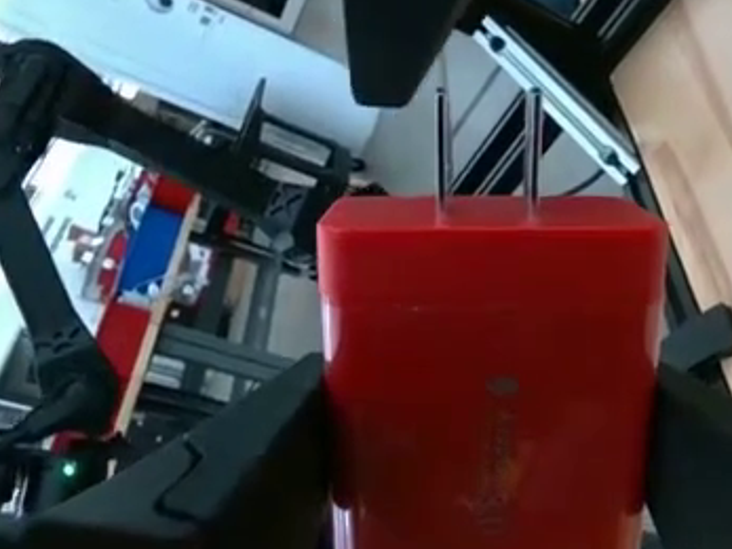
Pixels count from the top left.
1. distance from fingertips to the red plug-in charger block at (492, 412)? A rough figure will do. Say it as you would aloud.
two centimetres
